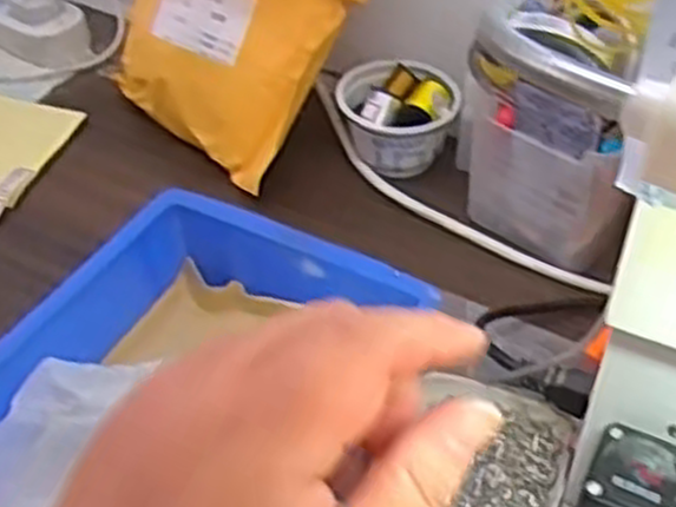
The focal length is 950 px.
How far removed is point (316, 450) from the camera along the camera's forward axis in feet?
0.67

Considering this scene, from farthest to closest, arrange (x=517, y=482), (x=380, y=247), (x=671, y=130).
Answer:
(x=380, y=247) → (x=517, y=482) → (x=671, y=130)

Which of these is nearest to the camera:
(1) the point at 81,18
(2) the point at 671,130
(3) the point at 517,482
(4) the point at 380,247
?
(2) the point at 671,130

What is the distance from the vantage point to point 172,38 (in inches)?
26.75

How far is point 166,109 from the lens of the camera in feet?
2.33

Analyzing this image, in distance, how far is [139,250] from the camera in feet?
1.81

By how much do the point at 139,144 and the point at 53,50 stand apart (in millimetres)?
121

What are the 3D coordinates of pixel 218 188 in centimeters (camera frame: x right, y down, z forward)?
(-8.2, -4.5, 69.8)

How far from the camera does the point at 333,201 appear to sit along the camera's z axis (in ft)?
2.18

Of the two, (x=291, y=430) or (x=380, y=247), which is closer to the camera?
(x=291, y=430)

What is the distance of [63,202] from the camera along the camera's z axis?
69.1cm

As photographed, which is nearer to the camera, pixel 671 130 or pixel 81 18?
pixel 671 130

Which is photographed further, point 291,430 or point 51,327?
point 51,327

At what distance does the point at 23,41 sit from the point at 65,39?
0.03 metres

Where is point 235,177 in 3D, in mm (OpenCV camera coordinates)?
(-69, -52, 682)

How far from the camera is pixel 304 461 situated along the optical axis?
0.661ft

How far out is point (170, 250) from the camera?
56.4cm

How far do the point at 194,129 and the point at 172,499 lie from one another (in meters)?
0.51

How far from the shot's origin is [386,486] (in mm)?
214

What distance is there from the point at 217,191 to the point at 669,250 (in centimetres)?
44.3

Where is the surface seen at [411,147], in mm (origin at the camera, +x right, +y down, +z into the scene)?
(53, -73, 666)

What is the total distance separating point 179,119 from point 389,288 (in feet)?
0.84

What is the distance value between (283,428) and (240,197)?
1.651ft
